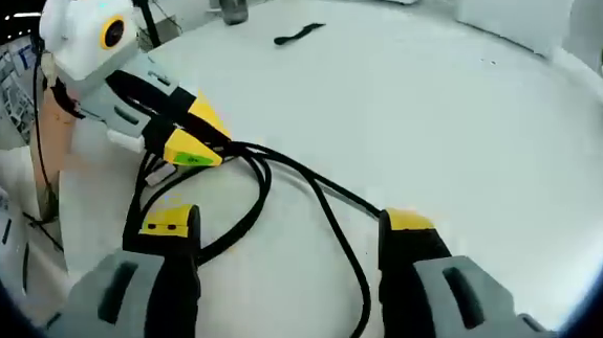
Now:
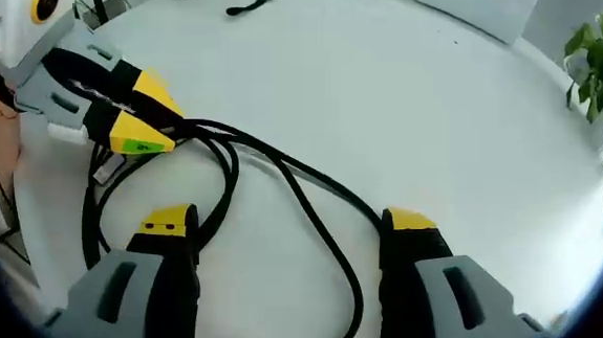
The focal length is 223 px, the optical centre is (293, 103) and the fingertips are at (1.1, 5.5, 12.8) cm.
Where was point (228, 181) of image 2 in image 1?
[261, 194]
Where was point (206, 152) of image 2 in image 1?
[247, 169]
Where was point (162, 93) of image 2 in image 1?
[213, 117]
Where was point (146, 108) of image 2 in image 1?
[198, 128]
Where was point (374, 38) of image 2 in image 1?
[412, 63]
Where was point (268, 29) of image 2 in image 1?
[313, 58]
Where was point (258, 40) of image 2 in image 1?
[303, 68]
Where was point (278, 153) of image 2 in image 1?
[312, 173]
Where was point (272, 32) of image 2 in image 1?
[316, 61]
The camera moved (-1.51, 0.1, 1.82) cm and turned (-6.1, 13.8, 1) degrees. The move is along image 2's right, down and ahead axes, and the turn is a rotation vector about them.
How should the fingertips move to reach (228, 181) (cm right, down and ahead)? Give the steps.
Match in image 1: (261, 194)
Lens distortion: too large to triangulate
Depth by eye ≈ 12.9 cm
Right of the camera ≈ -4.1 cm
Down from the camera ≈ 4.9 cm
From the fingertips = (right, down, depth) - fingertips = (-4.1, 4.9, 12.9) - (1.1, 5.5, 12.8) = (-5.2, -0.6, 0.1) cm
Between the fingers? no
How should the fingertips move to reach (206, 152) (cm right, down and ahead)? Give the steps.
Match in image 1: (247, 169)
Lens distortion: too large to triangulate
Depth by eye ≈ 14.7 cm
Right of the camera ≈ -6.2 cm
Down from the camera ≈ 3.5 cm
From the fingertips = (right, down, depth) - fingertips = (-6.2, 3.5, 14.7) - (1.1, 5.5, 12.8) = (-7.3, -2.0, 1.9) cm
Between the fingers? no
